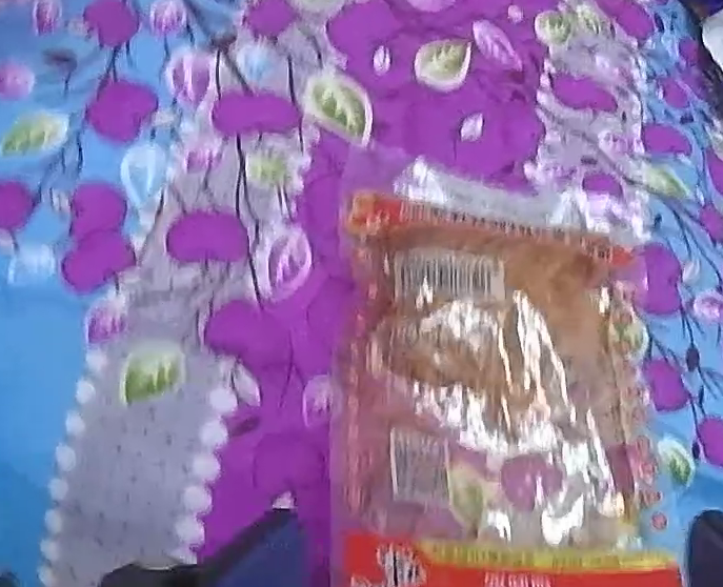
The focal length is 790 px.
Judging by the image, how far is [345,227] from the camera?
0.799ft

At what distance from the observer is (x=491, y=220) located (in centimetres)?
25.5

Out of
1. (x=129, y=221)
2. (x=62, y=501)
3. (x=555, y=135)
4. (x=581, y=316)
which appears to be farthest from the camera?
(x=555, y=135)

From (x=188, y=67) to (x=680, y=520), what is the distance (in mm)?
214

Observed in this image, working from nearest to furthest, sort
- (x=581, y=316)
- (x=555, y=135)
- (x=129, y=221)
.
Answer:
(x=129, y=221)
(x=581, y=316)
(x=555, y=135)

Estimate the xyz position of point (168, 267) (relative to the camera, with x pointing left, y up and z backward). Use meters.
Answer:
(0.055, 0.008, -0.220)

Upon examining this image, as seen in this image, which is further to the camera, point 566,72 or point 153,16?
point 566,72

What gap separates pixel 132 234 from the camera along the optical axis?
0.22 m

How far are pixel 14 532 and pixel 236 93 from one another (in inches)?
5.93

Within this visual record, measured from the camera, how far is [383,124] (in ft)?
0.85

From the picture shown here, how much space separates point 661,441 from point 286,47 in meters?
0.18

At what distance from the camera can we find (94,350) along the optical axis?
0.671 ft

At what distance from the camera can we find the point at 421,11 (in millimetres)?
285

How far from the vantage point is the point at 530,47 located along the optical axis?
0.979 ft

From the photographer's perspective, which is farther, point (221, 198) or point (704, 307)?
point (704, 307)

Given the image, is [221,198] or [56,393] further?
[221,198]

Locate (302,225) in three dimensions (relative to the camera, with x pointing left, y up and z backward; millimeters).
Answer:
(18, 20, -238)

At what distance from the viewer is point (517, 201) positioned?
0.866 ft

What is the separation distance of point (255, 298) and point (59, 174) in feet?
0.23

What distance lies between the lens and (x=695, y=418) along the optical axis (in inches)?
9.65

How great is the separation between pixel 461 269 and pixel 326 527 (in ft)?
0.29

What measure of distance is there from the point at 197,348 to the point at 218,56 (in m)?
0.10

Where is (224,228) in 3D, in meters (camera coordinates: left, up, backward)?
(0.040, 0.019, -0.230)
